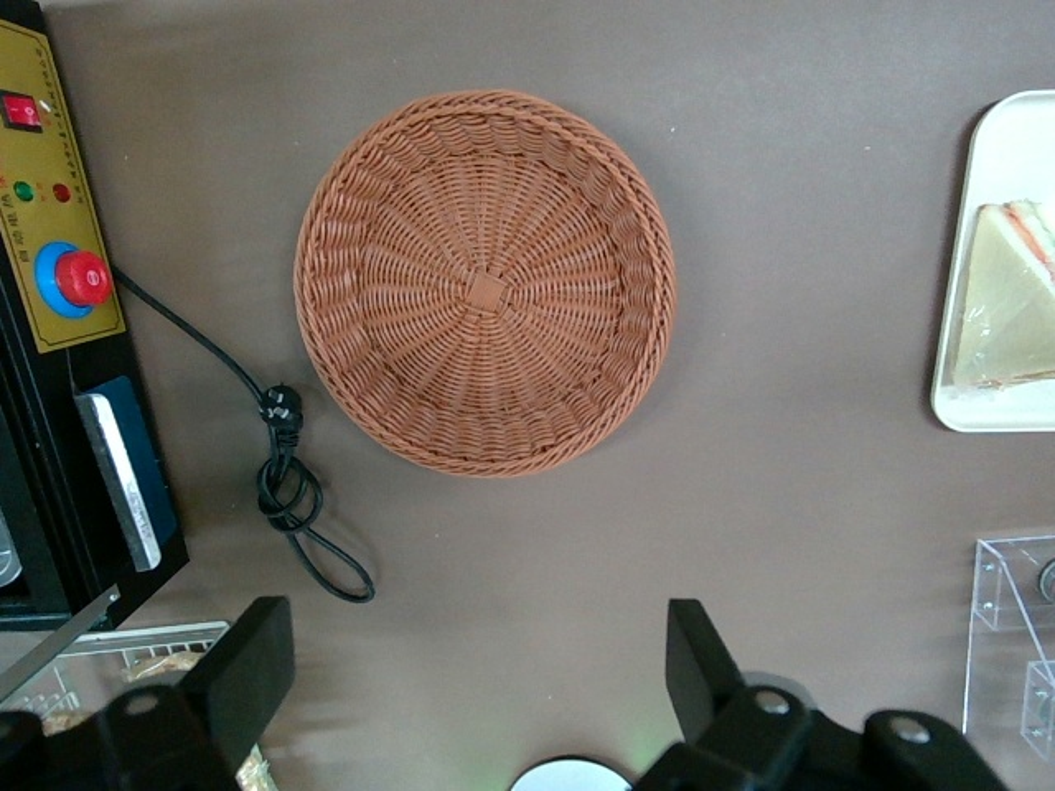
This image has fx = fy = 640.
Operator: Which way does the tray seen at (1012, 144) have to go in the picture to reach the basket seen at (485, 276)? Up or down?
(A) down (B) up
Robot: (A) down
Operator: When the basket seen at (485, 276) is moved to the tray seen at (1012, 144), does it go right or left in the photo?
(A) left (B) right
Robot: (B) right
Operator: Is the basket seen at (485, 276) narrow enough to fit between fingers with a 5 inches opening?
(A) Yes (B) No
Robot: (B) No
